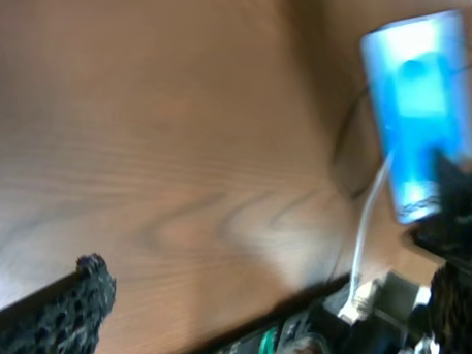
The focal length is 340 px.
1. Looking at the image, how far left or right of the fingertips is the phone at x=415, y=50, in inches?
Approximately 4.5 in to the right.
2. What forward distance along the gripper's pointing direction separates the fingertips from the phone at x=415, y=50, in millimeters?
Something like 212 mm.
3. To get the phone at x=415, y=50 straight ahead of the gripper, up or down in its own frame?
You'd move up.
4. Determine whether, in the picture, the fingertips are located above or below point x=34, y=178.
The fingertips appear below point x=34, y=178 in the picture.
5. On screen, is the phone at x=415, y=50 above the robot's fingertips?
Yes.
